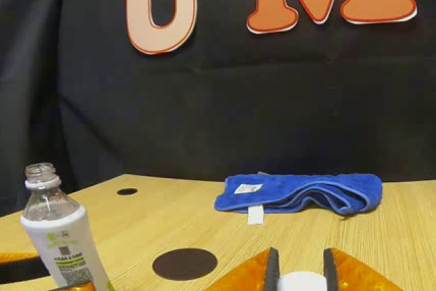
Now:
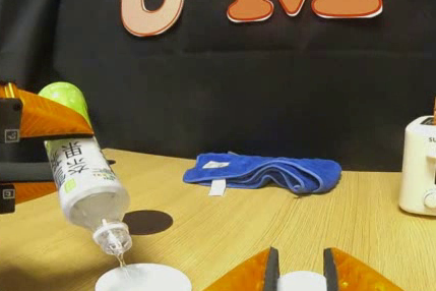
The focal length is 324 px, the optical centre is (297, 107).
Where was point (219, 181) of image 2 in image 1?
[256, 208]
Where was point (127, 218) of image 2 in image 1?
[165, 259]
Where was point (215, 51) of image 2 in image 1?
[236, 66]
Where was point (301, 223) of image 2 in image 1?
[354, 247]
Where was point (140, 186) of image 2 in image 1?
[170, 219]
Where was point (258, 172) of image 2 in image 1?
[298, 195]
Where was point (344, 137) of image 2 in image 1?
[381, 148]
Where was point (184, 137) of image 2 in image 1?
[211, 161]
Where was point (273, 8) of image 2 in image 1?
[298, 16]
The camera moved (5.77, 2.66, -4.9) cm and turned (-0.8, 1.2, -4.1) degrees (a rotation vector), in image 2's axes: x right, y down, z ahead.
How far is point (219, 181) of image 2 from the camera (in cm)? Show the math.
Same point in image 1: (256, 208)
Lens distortion: too large to triangulate
Depth by eye ≈ 66.1 cm
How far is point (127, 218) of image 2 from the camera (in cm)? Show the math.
Same point in image 1: (165, 259)
Lens distortion: too large to triangulate
Depth by eye ≈ 46.3 cm
